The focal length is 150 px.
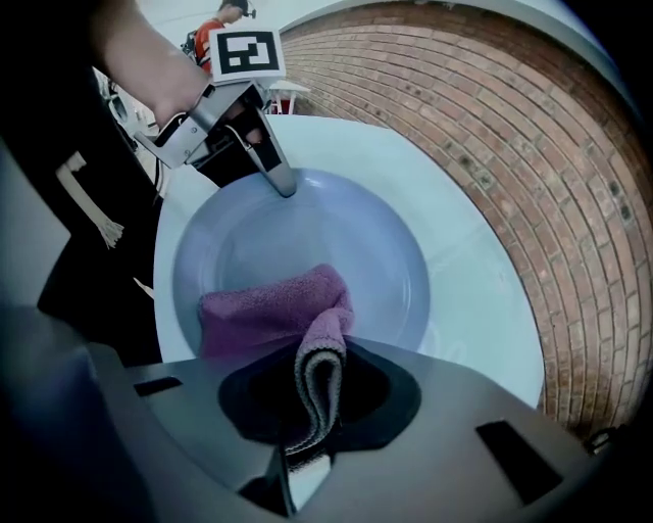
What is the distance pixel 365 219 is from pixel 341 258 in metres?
0.063

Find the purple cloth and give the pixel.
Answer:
(267, 306)

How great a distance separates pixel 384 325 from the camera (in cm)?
14.6

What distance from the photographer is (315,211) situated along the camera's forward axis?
0.622ft

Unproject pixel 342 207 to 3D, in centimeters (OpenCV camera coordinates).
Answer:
(2.1, -6.8, 19.4)

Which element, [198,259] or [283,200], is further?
[283,200]

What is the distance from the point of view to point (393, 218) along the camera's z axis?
0.596ft

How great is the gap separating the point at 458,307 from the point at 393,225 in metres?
0.162

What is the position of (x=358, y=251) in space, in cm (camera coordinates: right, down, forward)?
(3.9, -1.0, 18.0)

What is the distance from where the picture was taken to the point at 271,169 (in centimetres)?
13.9

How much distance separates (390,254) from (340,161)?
0.735 ft

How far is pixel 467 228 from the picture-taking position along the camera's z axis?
0.297m

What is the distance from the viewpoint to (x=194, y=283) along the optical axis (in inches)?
4.73

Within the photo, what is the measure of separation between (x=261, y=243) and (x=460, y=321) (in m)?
0.287

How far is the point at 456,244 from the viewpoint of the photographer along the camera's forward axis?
25.1 centimetres

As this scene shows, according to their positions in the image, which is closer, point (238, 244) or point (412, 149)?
point (238, 244)

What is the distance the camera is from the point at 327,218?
0.623ft

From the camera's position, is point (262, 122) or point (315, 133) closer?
point (262, 122)
